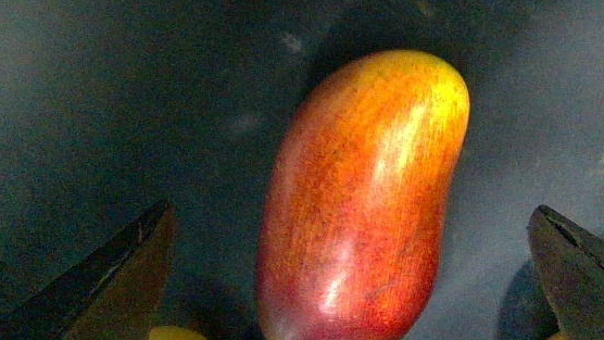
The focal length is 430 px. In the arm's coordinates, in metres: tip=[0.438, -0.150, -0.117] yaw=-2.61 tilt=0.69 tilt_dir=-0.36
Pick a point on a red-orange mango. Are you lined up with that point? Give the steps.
Red-orange mango: pixel (359, 209)
Where the gripper would land if it went straight down: (383, 201)
Offset right in the picture ≈ -0.006 m
Offset up in the picture ≈ -0.003 m
Picture right, in the arm's axes = (cos(yaw), sin(yaw)) = (cos(-2.61), sin(-2.61)) = (-0.862, -0.507)
Picture up, in the arm's axes = (-sin(yaw), cos(yaw)) = (0.507, -0.862)
Move = offset right * picture right + offset up * picture up = -0.006 * (-0.862, -0.507) + (-0.003) * (0.507, -0.862) = (0.004, 0.006) m
New position = tip + move = (0.438, -0.150) + (0.004, 0.006) = (0.442, -0.144) m
Length of the move = sqrt(0.004^2 + 0.006^2) = 0.007 m
Lined up (within 0.02 m)? 0.007 < 0.02, so yes
